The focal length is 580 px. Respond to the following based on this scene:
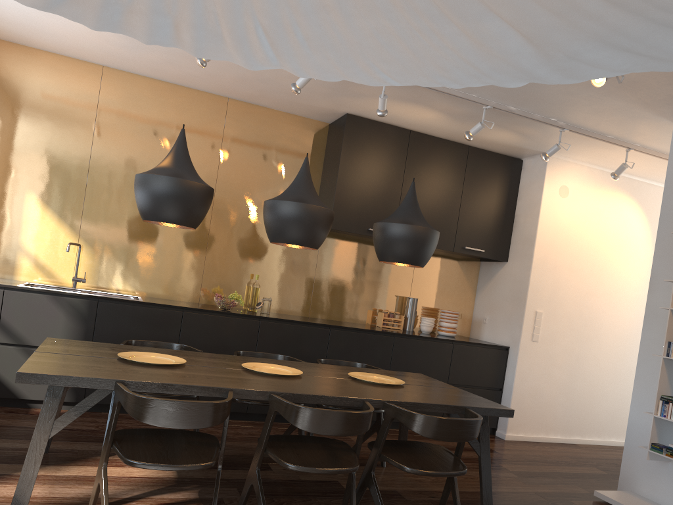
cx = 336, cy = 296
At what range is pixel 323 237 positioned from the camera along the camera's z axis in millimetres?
3285

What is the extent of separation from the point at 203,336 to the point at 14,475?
1858 mm

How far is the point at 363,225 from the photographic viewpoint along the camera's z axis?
17.5ft

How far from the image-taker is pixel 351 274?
19.2 feet

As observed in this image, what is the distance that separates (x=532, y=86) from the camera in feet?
13.2

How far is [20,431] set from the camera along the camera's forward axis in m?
3.75

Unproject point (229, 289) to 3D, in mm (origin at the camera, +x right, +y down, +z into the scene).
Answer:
(-998, -61, 5429)

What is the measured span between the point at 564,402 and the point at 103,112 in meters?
5.10

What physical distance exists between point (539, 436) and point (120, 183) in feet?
15.1

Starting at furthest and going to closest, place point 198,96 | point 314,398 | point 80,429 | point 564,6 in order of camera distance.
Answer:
point 198,96 > point 80,429 > point 314,398 > point 564,6

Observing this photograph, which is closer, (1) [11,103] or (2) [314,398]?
(2) [314,398]

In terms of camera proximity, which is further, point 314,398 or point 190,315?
point 190,315

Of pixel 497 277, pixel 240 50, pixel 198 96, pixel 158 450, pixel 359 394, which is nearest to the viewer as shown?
pixel 240 50

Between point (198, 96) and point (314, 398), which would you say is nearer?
point (314, 398)

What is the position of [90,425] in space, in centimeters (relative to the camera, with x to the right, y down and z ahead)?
(-174, 91, 410)

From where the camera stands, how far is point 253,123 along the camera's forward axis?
5.41 meters

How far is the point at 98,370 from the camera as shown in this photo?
8.69 ft

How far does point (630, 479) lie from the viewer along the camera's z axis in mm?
4257

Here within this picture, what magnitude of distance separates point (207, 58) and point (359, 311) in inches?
203

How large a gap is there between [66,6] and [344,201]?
4.69 meters

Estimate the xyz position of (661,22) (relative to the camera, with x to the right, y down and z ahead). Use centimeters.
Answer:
(26, -22, 47)

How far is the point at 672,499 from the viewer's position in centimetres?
394

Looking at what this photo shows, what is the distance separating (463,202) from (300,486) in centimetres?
336
